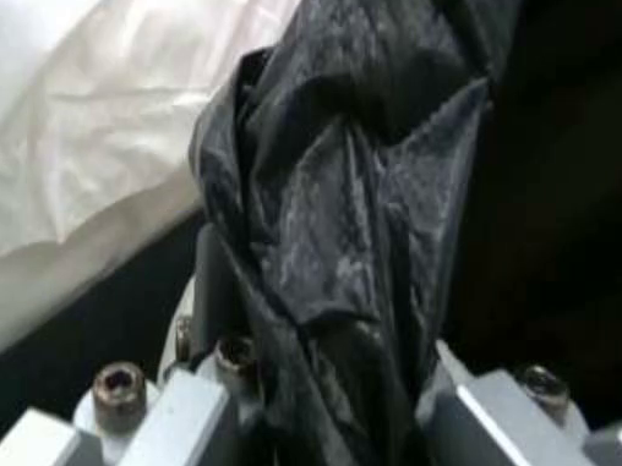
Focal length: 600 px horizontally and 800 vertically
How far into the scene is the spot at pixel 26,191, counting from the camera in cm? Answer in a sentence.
The estimated depth of the spot at pixel 26,191 from the camera is 29.8 cm.
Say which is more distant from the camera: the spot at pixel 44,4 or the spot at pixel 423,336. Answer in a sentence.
Measured from the camera, the farther of the spot at pixel 44,4 and the spot at pixel 423,336 is the spot at pixel 44,4.
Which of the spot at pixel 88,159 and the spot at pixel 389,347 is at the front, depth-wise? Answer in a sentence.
Between the spot at pixel 88,159 and the spot at pixel 389,347, the one closer to the camera is the spot at pixel 389,347.
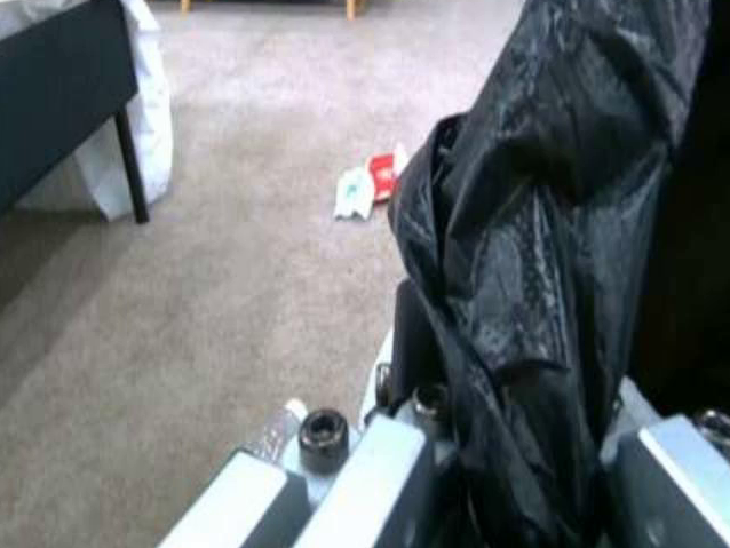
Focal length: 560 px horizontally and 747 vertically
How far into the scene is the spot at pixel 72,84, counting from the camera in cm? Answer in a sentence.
The estimated depth of the spot at pixel 72,84 from the camera is 92.9 cm.
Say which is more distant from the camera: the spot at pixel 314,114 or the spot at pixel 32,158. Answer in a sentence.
Measured from the camera, the farther of the spot at pixel 314,114 and the spot at pixel 32,158 is the spot at pixel 314,114.
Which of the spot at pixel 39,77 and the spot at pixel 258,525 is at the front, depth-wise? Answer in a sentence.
Between the spot at pixel 39,77 and the spot at pixel 258,525, the one closer to the camera is the spot at pixel 258,525.
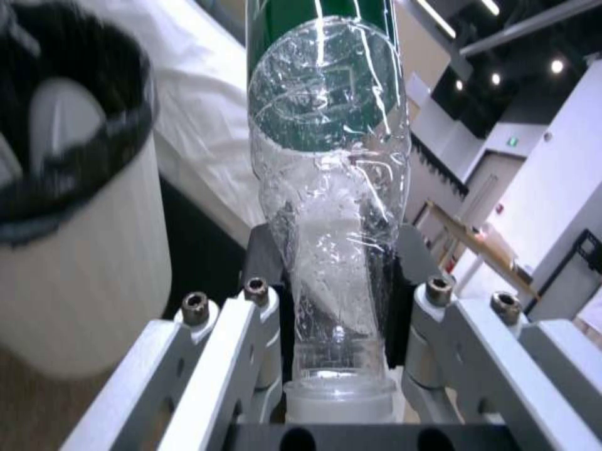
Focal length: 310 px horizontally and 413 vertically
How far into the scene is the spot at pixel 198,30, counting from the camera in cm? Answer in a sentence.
The estimated depth of the spot at pixel 198,30 from the camera is 58.9 cm.
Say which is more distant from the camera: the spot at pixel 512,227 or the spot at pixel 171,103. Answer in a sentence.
Measured from the camera, the farther of the spot at pixel 512,227 and the spot at pixel 171,103 is the spot at pixel 512,227.
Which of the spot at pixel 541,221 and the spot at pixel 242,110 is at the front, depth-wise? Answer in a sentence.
Between the spot at pixel 541,221 and the spot at pixel 242,110, the one closer to the camera is the spot at pixel 242,110.
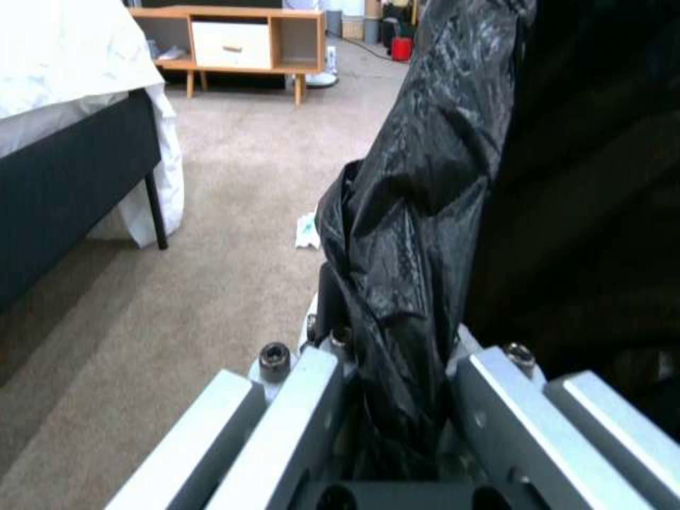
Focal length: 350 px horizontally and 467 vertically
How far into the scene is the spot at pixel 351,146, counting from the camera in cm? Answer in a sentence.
The estimated depth of the spot at pixel 351,146 from the camera is 167.2 cm.
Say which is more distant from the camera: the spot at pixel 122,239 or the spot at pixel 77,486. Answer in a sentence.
Measured from the camera, the farther of the spot at pixel 122,239 and the spot at pixel 77,486 is the spot at pixel 122,239.
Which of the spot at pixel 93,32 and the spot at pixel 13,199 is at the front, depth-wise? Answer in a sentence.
Between the spot at pixel 93,32 and the spot at pixel 13,199, the one closer to the camera is the spot at pixel 13,199.
